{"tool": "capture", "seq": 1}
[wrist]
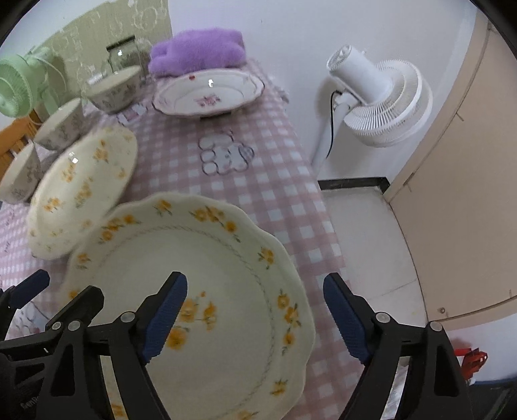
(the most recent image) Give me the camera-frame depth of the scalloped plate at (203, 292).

approx. 152 mm

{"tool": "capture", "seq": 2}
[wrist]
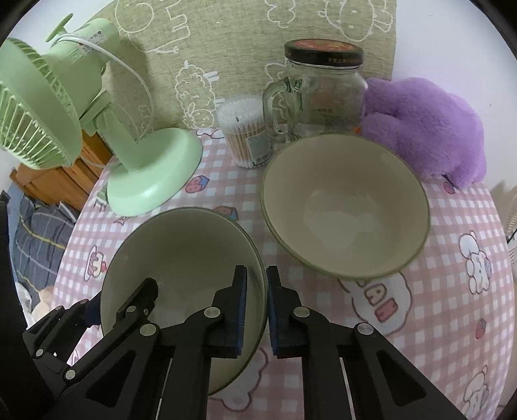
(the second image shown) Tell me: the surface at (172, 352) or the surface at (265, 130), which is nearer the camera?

the surface at (172, 352)

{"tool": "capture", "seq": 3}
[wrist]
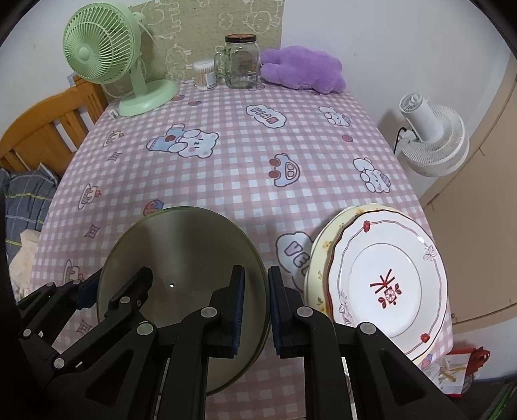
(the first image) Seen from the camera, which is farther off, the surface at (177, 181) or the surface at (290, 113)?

the surface at (290, 113)

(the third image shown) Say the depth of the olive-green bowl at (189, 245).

approx. 147 mm

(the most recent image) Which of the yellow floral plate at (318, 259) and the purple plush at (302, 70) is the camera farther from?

the purple plush

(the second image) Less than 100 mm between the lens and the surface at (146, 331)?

yes

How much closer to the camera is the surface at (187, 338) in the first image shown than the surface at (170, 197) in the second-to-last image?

114 mm

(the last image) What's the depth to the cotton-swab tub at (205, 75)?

approx. 409 mm

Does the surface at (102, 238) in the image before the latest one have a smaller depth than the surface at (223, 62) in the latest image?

yes

